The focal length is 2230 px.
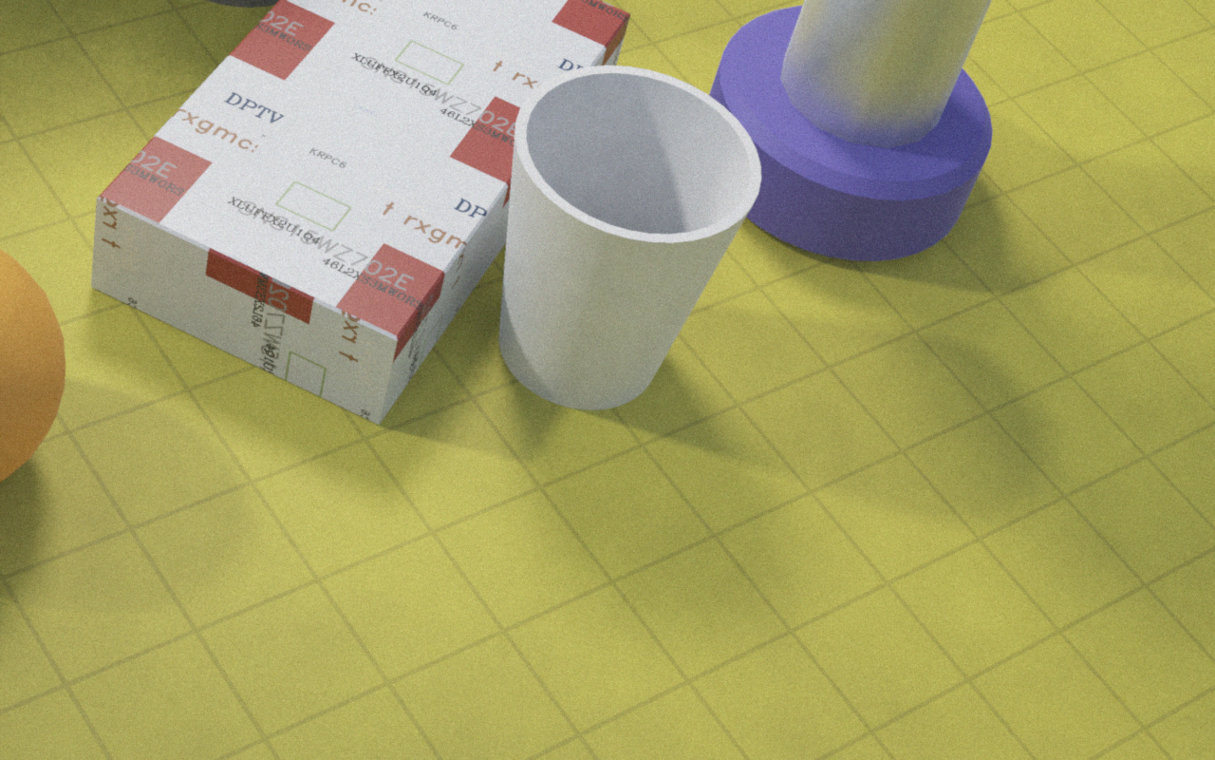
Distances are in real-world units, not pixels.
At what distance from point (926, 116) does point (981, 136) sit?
26 millimetres

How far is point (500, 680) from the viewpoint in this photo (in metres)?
0.572

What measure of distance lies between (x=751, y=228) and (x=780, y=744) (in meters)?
0.189

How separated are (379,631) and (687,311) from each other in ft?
0.406

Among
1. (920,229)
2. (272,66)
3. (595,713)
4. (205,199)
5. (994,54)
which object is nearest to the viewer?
(595,713)

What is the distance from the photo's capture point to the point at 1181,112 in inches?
31.14

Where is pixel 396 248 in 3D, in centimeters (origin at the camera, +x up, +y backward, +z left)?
(3.6, -61.3, 5.8)

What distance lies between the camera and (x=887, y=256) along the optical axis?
0.700 m

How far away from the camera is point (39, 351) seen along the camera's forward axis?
1.789ft

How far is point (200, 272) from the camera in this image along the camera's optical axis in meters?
0.605

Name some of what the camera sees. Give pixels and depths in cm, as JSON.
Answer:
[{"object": "cup", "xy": [598, 275], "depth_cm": 58.8}]

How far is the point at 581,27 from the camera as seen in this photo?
2.271 feet

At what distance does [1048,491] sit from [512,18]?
0.711ft

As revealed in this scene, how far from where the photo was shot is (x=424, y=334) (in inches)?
24.50

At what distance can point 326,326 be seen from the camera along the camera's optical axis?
23.60 inches

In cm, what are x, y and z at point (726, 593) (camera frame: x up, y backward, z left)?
(-5.8, -60.7, -3.2)

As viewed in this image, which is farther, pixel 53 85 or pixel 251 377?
pixel 53 85

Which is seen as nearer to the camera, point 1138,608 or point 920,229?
point 1138,608
